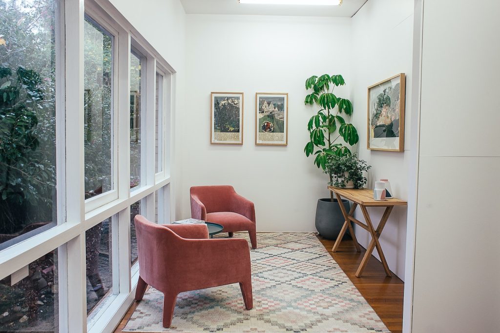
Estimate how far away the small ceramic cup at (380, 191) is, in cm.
388.3
